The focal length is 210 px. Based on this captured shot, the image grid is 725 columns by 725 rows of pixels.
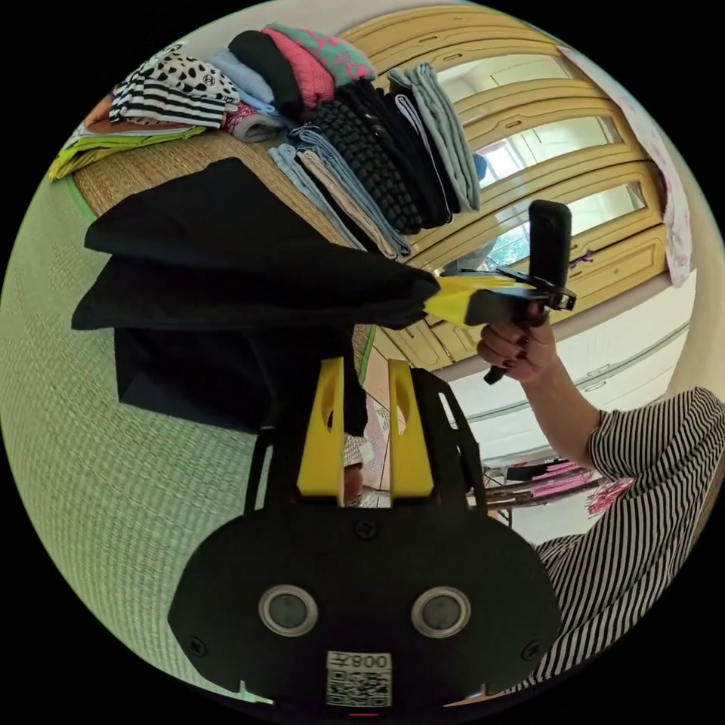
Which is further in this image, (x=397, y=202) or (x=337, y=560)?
(x=397, y=202)

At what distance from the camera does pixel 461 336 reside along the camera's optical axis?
3.819ft

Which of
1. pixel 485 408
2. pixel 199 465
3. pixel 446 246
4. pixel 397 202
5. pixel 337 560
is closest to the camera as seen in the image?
pixel 337 560

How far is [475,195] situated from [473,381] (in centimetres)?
117.2

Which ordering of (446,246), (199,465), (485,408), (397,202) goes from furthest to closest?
(485,408) → (446,246) → (397,202) → (199,465)

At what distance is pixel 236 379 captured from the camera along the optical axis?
158mm

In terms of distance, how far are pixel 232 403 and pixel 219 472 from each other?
5.8cm

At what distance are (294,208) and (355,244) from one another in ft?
0.52

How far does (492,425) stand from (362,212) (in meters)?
1.94

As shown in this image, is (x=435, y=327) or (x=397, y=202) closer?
(x=397, y=202)

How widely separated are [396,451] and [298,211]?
443 millimetres

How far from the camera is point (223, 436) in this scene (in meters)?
0.15

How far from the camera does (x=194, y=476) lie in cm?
11.9

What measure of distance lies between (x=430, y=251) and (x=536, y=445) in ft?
8.07

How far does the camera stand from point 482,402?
4.745 ft

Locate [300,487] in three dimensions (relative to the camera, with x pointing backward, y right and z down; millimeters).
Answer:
(-63, -21, 39)

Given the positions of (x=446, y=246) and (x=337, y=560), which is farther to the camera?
(x=446, y=246)

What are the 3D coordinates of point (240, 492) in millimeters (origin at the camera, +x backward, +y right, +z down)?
(-141, -103, 101)

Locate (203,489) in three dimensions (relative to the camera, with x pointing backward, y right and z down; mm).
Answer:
(-120, -125, 92)

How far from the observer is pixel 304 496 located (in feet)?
0.20

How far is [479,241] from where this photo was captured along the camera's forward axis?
0.77 meters

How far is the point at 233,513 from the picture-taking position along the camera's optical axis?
130mm

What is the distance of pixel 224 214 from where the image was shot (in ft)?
0.61
